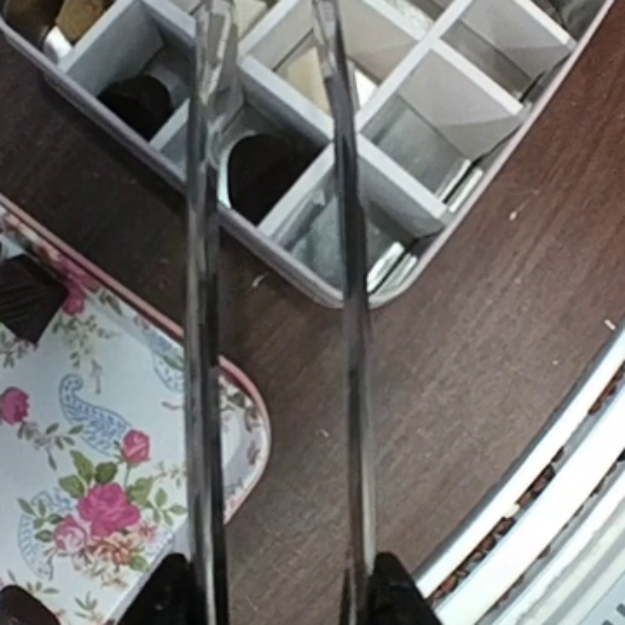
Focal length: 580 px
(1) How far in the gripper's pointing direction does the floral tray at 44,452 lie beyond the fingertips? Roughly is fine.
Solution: roughly 11 centimeters
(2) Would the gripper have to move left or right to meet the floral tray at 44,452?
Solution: left
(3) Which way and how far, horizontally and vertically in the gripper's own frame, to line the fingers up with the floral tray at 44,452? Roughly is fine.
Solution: 10 centimeters left; 7 centimeters down
